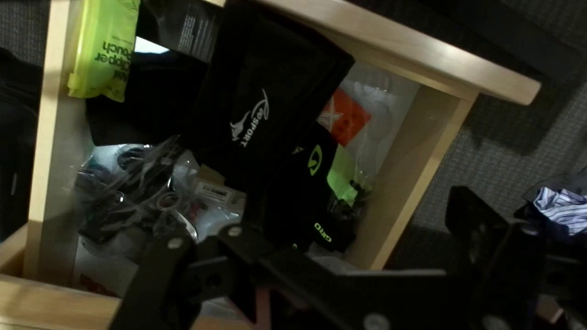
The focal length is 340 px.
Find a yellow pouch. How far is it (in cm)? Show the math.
Position in the image: (107, 51)
Opposite edges: (77, 42), (132, 54)
Apparent size = √((132 − 77)² + (54 − 42)²) = 56 px
Real size ≈ 4.7 cm
Depth = focal length × real size / apparent size = 340 × 4.7 / 56 = 28.5 cm
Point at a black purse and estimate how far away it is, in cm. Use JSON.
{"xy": [284, 60], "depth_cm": 28.4}
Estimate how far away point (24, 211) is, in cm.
71.0
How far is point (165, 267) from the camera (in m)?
0.096
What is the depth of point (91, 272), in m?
0.379
